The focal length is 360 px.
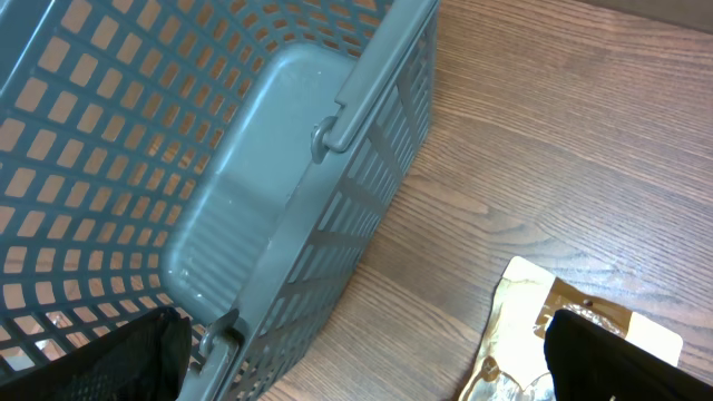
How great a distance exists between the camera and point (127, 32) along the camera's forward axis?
30.0 centimetres

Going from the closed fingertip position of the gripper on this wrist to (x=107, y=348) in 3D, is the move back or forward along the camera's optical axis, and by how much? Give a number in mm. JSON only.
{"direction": "back", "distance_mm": 25}

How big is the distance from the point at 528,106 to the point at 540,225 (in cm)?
13.2

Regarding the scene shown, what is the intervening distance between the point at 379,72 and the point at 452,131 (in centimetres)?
28.4

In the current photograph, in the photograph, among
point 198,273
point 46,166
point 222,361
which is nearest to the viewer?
point 222,361

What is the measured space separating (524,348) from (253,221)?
327 millimetres

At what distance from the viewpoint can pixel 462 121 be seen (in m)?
0.413

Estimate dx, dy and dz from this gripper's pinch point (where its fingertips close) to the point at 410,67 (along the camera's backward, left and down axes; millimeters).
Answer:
(-118, -32, -113)

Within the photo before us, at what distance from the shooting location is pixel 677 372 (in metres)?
0.063

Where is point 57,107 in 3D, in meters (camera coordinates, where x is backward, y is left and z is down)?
(-0.286, 0.241, -0.075)

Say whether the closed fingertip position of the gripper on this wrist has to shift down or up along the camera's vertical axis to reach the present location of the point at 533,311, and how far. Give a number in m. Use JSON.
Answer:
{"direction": "down", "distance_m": 0.071}

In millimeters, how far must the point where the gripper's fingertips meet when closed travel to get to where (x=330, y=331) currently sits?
343

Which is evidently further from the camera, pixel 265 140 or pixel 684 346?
pixel 265 140

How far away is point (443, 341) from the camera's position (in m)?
0.381

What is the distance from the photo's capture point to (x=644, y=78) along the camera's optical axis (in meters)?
0.369

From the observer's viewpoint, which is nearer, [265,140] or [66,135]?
[66,135]

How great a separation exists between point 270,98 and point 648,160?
43.0 cm

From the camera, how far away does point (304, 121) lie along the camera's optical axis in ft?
1.483

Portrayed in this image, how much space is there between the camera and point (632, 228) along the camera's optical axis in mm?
349

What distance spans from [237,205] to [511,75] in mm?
363

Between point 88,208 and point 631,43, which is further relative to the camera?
point 631,43

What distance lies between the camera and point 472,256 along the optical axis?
0.387 metres

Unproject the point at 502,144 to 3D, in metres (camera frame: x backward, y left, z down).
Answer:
(-0.397, -0.159, -0.063)

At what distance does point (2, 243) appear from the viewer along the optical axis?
30.0 centimetres

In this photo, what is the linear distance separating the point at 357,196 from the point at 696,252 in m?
0.330

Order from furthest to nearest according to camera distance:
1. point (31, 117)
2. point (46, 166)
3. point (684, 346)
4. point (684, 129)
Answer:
1. point (684, 129)
2. point (684, 346)
3. point (46, 166)
4. point (31, 117)

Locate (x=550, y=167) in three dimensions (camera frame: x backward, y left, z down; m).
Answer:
(-0.380, -0.203, -0.036)
